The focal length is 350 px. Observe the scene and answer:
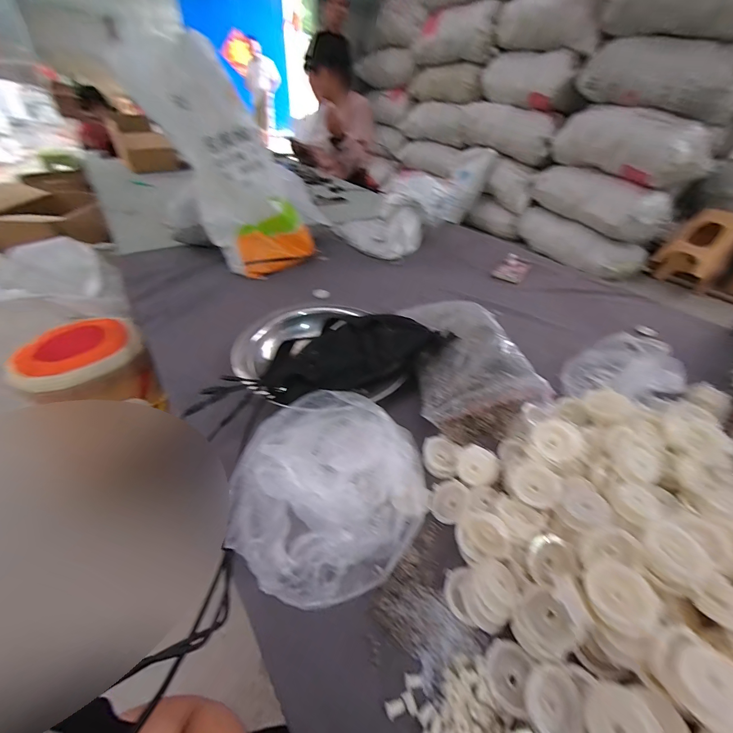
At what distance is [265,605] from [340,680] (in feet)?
0.339

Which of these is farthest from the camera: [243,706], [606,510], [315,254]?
[315,254]

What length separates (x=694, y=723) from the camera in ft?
0.945

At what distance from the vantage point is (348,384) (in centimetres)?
55.3

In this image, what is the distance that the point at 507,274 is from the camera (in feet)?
3.467

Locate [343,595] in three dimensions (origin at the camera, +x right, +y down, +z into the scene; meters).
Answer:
(-0.025, 0.242, 0.367)

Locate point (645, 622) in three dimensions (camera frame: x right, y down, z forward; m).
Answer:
(0.245, 0.225, 0.305)

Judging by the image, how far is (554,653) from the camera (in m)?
0.335

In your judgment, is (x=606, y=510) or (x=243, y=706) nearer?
(x=606, y=510)

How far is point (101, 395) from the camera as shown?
100.1 cm

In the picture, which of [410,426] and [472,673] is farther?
[410,426]

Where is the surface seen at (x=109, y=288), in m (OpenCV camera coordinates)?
(-0.878, -0.267, 1.185)

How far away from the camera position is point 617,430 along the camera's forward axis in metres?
0.484

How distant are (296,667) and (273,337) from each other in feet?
1.602

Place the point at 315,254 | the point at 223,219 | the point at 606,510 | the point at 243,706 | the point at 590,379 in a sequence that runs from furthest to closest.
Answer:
the point at 315,254
the point at 223,219
the point at 243,706
the point at 590,379
the point at 606,510

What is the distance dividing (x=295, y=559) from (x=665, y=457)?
0.516 m

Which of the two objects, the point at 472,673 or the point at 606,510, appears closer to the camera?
the point at 472,673

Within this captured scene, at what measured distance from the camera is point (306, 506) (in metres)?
0.404

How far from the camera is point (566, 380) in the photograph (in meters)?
0.692

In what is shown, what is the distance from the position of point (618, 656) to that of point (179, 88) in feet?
3.917

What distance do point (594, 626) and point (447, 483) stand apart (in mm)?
196

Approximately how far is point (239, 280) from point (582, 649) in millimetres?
1009

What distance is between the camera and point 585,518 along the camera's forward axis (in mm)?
381
